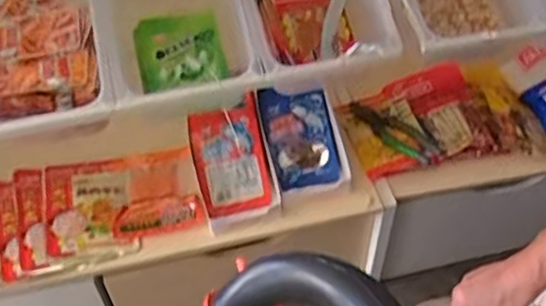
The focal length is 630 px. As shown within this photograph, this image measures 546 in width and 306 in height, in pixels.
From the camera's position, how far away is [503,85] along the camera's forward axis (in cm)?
118.3

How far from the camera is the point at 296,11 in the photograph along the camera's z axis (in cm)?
98.4

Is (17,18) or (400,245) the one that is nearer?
(17,18)

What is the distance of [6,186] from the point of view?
106.6cm

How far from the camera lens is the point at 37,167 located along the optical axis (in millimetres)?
1067

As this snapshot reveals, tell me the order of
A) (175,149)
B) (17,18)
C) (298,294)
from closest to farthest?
(298,294) → (17,18) → (175,149)

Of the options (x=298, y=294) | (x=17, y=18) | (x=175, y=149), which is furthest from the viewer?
(x=175, y=149)

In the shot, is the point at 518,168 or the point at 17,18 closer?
the point at 17,18

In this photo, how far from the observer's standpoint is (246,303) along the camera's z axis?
380mm

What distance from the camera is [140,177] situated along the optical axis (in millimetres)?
1104

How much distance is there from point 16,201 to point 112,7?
357mm

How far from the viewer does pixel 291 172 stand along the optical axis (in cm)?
106.3

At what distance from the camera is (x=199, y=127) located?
1.041m

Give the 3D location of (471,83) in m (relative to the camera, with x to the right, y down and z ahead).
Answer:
(0.384, -0.135, 1.198)

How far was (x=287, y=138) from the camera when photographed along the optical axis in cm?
106.7

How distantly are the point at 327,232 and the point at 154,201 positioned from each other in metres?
0.316

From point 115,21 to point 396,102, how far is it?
1.736 feet

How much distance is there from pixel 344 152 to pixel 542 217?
1.648ft

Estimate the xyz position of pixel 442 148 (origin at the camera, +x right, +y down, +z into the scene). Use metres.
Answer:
(0.300, -0.007, 1.101)

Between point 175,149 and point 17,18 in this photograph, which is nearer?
point 17,18

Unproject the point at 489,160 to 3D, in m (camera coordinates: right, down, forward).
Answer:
(0.389, 0.014, 1.117)

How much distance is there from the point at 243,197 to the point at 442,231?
465mm

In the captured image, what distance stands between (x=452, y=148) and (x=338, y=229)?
25.1 cm
